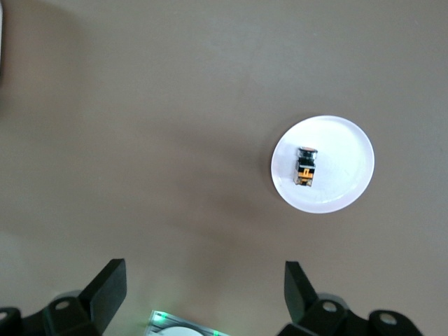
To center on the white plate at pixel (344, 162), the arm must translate right.
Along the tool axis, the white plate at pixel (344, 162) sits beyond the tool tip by 13.5 inches.
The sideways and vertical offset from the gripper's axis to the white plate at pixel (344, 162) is 9.3 inches to the right and 1.3 inches up.
